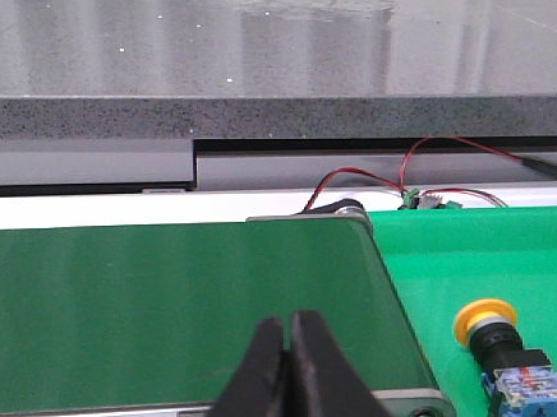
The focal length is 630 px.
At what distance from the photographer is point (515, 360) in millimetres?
338

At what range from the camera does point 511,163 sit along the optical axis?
0.601 meters

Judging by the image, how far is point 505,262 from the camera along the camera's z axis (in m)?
0.477

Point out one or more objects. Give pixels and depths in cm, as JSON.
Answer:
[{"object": "button", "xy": [507, 369], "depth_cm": 33.3}]

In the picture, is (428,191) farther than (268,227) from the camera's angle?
Yes

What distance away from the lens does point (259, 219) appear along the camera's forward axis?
15.64 inches

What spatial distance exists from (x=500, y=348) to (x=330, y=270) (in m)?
0.103

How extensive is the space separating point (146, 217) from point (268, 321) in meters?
0.445

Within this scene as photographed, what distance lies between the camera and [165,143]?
22.39 inches

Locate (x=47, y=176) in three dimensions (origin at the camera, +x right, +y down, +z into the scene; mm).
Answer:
(-209, -29, 573)

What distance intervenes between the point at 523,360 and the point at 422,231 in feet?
0.516

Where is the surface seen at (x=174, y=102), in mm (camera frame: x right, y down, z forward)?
(-88, -90, 531)

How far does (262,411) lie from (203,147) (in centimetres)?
50.8

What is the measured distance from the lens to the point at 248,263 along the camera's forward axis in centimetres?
35.4

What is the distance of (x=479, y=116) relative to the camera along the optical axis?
0.558 metres

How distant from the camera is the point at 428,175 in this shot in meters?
0.599

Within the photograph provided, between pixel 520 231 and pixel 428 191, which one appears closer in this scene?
pixel 520 231

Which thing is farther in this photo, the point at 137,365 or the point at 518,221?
the point at 518,221
